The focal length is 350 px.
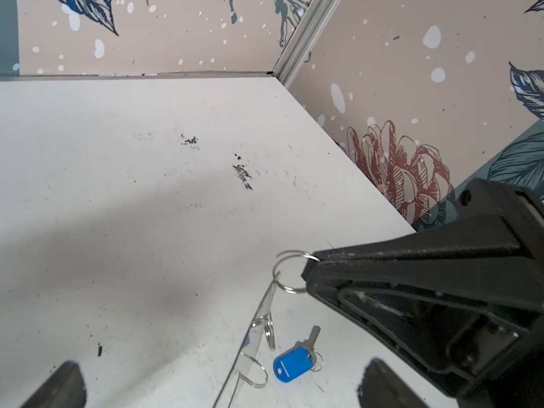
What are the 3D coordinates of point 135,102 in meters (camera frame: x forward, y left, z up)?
(0.497, 0.209, 0.144)

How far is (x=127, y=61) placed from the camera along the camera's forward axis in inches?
21.48

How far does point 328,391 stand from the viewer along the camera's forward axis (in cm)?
38.7

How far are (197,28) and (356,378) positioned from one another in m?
0.554

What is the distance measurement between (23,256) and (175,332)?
0.155 m

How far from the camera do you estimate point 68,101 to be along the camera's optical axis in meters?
0.429

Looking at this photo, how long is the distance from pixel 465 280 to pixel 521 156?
57.0 centimetres

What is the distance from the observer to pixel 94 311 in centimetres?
30.2

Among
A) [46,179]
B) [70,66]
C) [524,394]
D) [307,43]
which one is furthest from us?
[307,43]

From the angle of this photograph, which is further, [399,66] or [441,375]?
[399,66]

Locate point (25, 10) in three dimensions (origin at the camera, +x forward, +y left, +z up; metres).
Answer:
(0.389, 0.316, 0.232)

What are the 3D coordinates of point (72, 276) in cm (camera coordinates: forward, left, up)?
(30.8, 18.7, -6.4)

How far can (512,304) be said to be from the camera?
0.137m

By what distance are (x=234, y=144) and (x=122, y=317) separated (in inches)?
12.61

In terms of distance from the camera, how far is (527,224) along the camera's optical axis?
0.161 metres

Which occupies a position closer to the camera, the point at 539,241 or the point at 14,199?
the point at 539,241

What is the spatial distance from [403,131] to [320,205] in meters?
0.256

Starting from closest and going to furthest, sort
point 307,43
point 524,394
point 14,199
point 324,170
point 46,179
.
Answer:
point 524,394 → point 14,199 → point 46,179 → point 324,170 → point 307,43

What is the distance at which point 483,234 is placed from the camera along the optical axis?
157 mm

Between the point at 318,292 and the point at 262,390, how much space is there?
229mm

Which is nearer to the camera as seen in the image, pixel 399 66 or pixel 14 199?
pixel 14 199

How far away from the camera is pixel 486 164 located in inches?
25.27

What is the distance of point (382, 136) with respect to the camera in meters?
0.744
